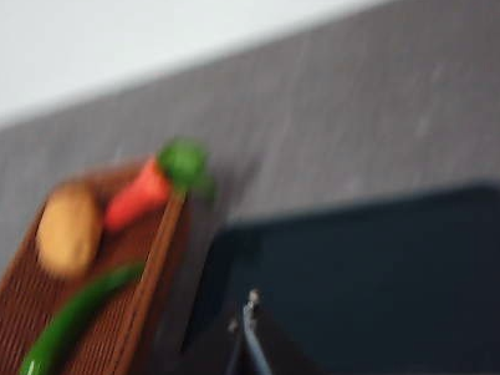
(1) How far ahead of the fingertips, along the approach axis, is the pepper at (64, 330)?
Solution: About 0.344 m
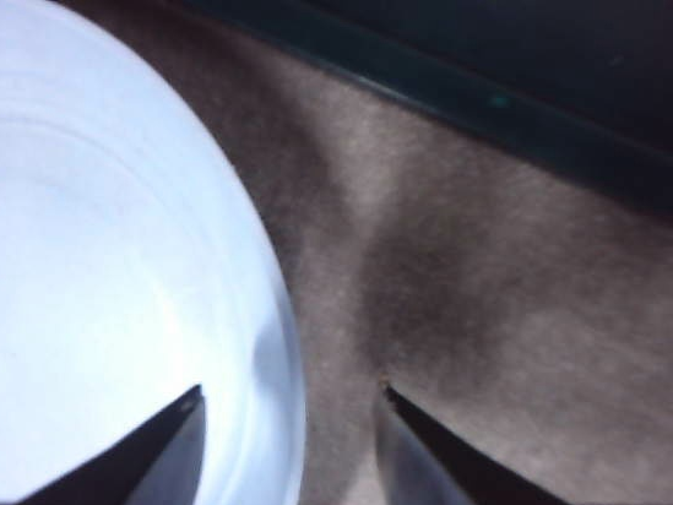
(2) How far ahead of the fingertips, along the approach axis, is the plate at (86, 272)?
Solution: About 0.044 m
